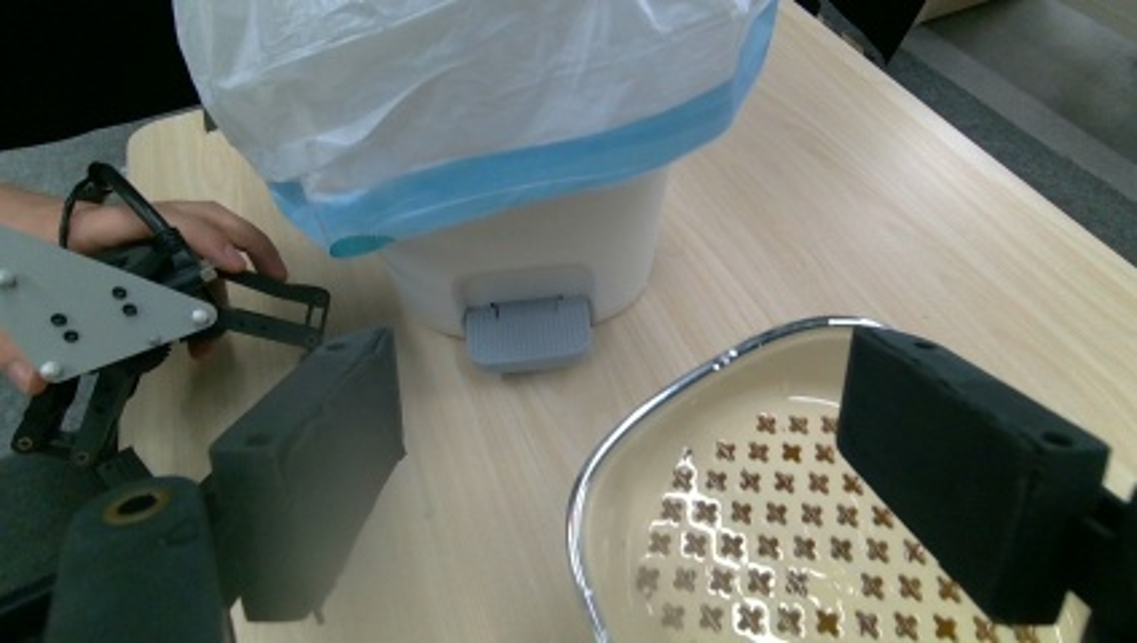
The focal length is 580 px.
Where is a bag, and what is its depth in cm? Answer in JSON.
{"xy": [419, 113], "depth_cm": 17.7}
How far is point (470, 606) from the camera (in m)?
0.270
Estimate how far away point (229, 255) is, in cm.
27.8
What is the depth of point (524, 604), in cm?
26.9
